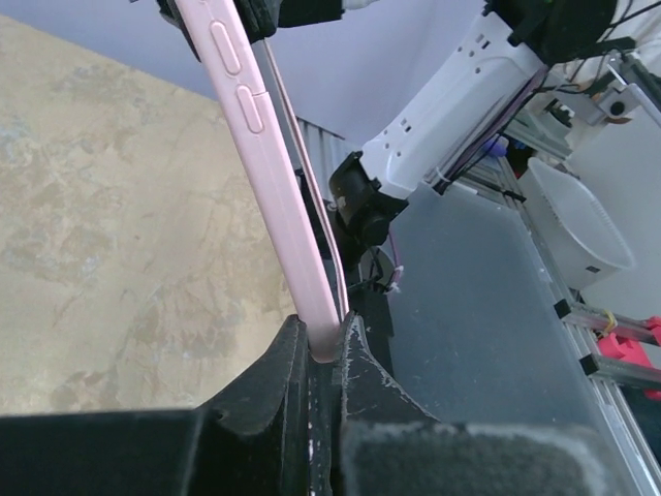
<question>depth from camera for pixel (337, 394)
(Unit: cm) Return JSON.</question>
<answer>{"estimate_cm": 8.5}</answer>
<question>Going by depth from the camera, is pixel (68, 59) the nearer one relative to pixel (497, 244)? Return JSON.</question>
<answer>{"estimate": true}</answer>
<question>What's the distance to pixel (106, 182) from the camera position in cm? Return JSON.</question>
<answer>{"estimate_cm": 51.1}</answer>
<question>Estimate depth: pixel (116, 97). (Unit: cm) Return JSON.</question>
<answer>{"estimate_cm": 60.9}</answer>
